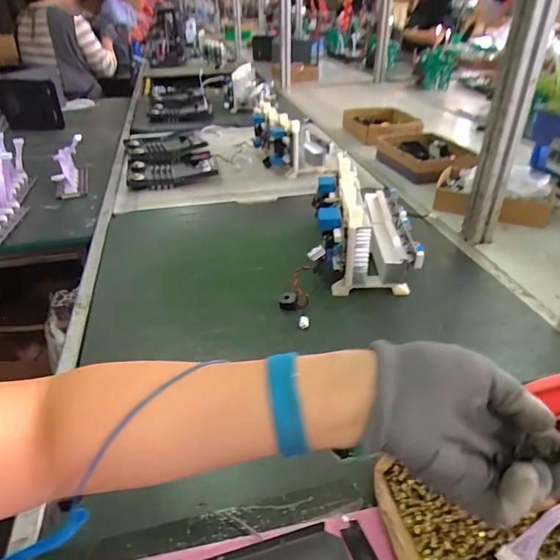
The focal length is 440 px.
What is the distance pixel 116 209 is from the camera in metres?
0.947

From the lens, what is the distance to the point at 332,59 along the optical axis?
2.401 meters

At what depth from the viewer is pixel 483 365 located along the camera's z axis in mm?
263

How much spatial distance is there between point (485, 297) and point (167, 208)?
61.0 cm

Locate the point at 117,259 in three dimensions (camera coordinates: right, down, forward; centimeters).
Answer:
(-28.0, -3.5, 76.5)

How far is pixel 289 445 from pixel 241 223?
0.644m

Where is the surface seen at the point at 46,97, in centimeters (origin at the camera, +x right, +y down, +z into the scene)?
(-78.4, -61.4, 149.4)

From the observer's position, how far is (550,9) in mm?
563

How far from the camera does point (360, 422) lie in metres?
0.253

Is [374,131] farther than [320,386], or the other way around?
[374,131]

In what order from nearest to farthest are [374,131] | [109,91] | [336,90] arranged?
[374,131], [336,90], [109,91]

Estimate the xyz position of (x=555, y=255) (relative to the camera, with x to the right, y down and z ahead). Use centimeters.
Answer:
(46.2, -4.1, 74.7)

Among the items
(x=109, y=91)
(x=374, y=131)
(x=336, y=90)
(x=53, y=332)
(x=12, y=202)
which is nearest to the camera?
(x=53, y=332)

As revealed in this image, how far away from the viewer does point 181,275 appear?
736 millimetres

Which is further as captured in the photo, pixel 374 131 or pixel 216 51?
pixel 216 51

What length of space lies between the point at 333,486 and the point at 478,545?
121 mm

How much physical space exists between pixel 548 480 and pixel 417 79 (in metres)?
1.797

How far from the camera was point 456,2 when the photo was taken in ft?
2.227

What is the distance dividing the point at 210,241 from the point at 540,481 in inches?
26.59

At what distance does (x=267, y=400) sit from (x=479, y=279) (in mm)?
519

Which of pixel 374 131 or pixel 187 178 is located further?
pixel 374 131

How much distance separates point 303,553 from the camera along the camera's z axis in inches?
13.17

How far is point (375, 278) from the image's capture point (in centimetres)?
63.7
